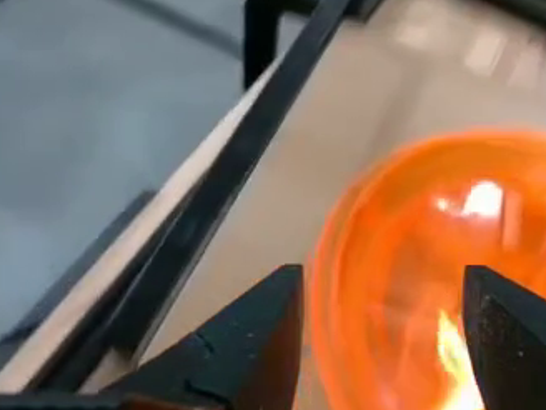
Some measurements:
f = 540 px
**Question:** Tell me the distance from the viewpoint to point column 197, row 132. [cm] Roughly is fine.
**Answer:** The depth is 146cm.

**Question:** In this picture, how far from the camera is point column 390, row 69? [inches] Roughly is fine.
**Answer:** The camera is 11in from point column 390, row 69.

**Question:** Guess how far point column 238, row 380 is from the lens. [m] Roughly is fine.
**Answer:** Estimated at 0.06m.

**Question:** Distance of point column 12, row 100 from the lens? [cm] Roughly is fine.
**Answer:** Approximately 151cm.

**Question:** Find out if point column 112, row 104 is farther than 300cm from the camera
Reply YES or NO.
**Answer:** NO.

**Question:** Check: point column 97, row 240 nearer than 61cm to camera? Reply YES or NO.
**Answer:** NO.

